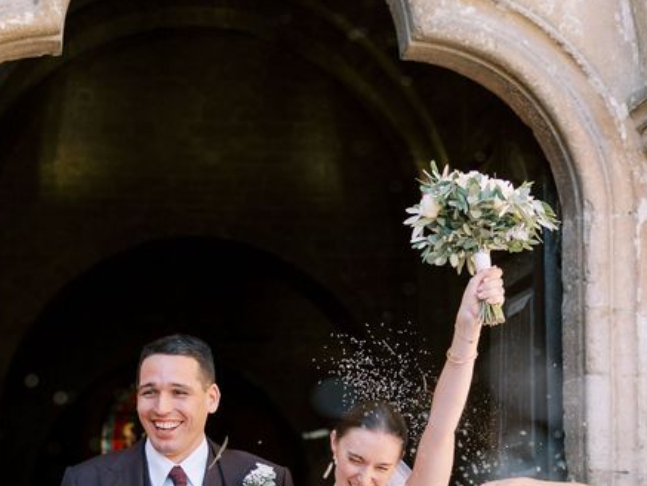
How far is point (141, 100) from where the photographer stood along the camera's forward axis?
1517 centimetres

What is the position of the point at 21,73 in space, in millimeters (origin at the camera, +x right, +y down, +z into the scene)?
(-2465, -1384, 13851)

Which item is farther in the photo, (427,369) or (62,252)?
(62,252)

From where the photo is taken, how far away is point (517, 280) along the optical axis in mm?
7805

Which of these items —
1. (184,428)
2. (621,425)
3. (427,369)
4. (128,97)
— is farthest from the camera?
(128,97)

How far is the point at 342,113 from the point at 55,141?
2.57 meters

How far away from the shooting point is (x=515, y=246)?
5054 mm

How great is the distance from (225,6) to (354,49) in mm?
1206

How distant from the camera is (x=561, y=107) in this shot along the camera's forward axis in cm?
671

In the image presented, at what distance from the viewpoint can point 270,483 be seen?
504 centimetres

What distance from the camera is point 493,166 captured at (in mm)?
8641

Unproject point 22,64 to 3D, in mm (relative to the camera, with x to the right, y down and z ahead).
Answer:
(-2435, -1445, 13748)

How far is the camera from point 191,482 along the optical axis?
4.97 m

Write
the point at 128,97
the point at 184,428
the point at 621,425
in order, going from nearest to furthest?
the point at 184,428
the point at 621,425
the point at 128,97

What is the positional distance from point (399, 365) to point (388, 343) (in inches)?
122

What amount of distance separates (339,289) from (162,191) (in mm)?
1857

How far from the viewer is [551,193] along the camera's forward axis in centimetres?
723

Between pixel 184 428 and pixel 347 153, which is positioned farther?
pixel 347 153

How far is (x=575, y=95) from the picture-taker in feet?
22.1

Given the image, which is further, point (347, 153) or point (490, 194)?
point (347, 153)

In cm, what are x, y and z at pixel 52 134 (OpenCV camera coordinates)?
(-241, -97, 1509)

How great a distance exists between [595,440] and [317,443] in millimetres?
11203

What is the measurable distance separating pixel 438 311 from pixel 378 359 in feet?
2.49
